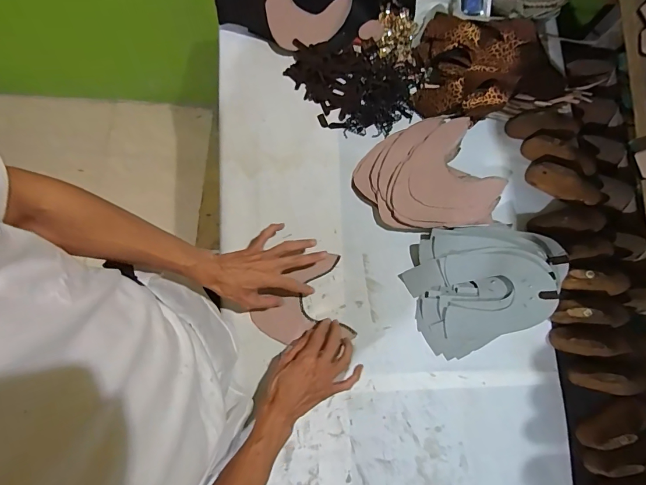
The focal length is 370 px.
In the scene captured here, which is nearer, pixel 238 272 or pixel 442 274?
pixel 238 272

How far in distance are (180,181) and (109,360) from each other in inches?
54.67

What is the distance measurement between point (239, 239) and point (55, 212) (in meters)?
0.33

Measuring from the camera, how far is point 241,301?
1.848 feet

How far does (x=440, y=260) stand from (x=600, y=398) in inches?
14.16

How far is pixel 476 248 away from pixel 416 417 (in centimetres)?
30.3

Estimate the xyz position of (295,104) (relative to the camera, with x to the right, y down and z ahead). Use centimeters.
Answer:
(-5.3, -26.9, 71.1)

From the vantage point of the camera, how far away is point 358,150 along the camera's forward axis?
69.5cm

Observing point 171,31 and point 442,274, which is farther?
point 171,31

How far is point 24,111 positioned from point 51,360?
1.70m

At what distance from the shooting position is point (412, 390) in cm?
62.5

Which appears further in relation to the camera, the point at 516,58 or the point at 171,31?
the point at 171,31

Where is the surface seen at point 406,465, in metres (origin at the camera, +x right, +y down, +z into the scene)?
(0.138, 0.368, 0.604)

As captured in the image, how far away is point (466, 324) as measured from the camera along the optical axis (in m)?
0.59

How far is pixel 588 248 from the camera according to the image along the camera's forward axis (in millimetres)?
621

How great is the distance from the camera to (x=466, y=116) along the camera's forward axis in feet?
2.21

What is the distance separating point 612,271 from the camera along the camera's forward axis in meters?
0.64

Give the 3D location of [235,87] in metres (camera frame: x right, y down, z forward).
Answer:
(-0.165, -0.292, 0.689)

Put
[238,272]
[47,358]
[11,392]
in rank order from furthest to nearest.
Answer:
[238,272] → [47,358] → [11,392]

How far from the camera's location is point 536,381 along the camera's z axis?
0.62 m

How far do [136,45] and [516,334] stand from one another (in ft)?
4.66

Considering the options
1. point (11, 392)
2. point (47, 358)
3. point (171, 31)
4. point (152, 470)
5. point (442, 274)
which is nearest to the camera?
point (11, 392)

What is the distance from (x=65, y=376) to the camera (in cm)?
23.2
